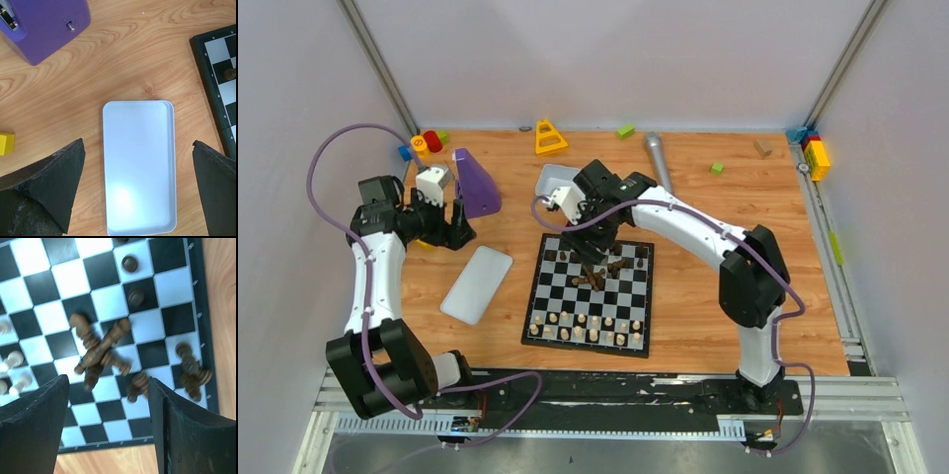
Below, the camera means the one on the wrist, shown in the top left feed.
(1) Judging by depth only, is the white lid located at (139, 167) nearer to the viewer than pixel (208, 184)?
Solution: no
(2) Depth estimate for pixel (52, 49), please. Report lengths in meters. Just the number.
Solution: 0.289
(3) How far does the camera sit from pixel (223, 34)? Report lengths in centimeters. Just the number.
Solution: 29.9
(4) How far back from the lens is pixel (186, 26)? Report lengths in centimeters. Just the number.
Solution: 31.2
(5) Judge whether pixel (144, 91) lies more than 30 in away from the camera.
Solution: no
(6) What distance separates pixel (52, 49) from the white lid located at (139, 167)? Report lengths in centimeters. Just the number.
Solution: 20.0
